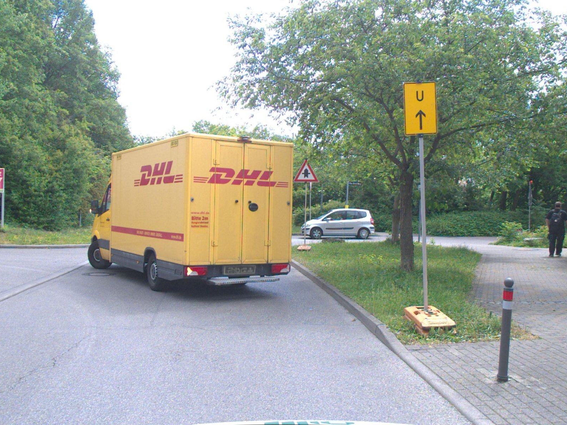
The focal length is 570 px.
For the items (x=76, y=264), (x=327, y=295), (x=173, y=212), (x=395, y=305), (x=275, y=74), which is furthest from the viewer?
(x=76, y=264)

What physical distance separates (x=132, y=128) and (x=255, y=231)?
30.8m

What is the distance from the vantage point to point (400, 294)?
8.91 metres

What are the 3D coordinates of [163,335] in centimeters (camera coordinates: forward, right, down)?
(705, -148, 145)

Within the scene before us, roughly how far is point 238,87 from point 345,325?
296 inches

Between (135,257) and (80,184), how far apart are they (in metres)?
13.8

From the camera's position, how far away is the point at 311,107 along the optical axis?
43.0 ft

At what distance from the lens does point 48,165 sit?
22215 millimetres

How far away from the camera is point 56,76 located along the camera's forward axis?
3054cm

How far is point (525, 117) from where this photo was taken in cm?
1086

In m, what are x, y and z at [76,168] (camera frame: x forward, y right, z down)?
(23.08, -8.39, -1.72)

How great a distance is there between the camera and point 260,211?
32.3ft

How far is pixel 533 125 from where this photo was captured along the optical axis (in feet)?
36.0

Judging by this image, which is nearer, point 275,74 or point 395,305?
point 395,305

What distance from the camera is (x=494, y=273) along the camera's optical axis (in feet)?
44.1

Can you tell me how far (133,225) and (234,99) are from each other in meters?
3.77

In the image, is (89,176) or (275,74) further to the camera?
(89,176)

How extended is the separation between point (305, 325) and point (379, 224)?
91.8ft

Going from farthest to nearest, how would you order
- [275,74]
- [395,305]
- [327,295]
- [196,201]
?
[275,74]
[327,295]
[196,201]
[395,305]

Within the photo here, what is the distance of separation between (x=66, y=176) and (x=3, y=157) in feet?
8.50

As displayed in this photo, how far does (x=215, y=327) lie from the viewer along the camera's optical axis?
24.5ft

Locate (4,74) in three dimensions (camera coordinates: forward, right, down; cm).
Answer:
(2217, -1088, -513)

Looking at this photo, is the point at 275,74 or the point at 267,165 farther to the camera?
the point at 275,74
